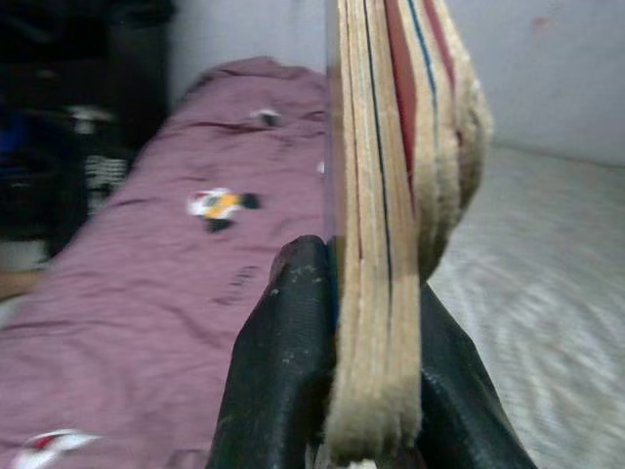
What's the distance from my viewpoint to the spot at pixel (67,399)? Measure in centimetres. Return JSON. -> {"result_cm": 41.6}
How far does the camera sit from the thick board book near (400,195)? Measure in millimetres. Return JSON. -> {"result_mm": 66}
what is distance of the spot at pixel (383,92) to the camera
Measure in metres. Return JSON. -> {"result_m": 0.075}
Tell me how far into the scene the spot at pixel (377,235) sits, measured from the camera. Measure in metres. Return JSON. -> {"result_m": 0.063}
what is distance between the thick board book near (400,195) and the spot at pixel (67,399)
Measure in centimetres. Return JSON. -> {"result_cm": 48.0}
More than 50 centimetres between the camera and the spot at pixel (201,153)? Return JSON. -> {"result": true}
